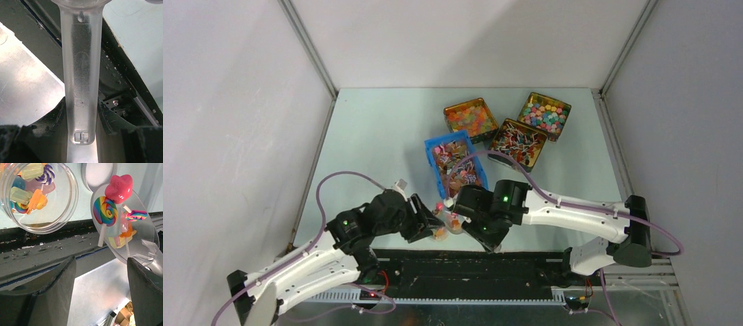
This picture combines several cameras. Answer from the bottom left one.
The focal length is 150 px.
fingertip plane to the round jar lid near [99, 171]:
19.7 centimeters
